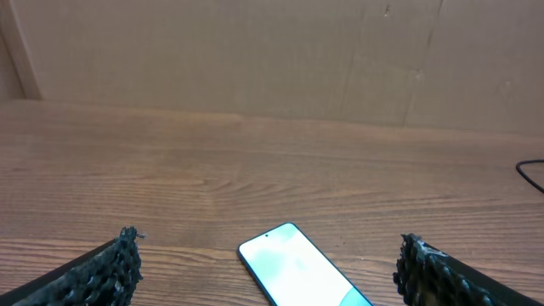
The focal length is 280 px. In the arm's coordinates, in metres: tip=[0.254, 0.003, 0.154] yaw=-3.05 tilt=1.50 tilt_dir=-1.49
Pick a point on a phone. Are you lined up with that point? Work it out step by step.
Phone: pixel (299, 279)
Spot straight below the gripper: below the picture
Error right in the picture ≈ 0.041 m
Error up in the picture ≈ 0.104 m
Picture right, in the arm's axes = (cos(yaw), sin(yaw)) = (cos(-3.05), sin(-3.05)) = (-0.996, -0.091)
Picture up, in the arm's axes = (-sin(yaw), cos(yaw)) = (0.091, -0.996)
Move = error right × picture right + error up × picture up = 0.041 × (-0.996, -0.091) + 0.104 × (0.091, -0.996) = (-0.031, -0.107) m
Goal = tip + move = (0.254, 0.003) + (-0.031, -0.107) = (0.223, -0.104) m
Distance to move = √((-0.031)² + (-0.107)²) = 0.111 m
Lined up (within 0.02 m)? 0.111 ≥ 0.02, so no
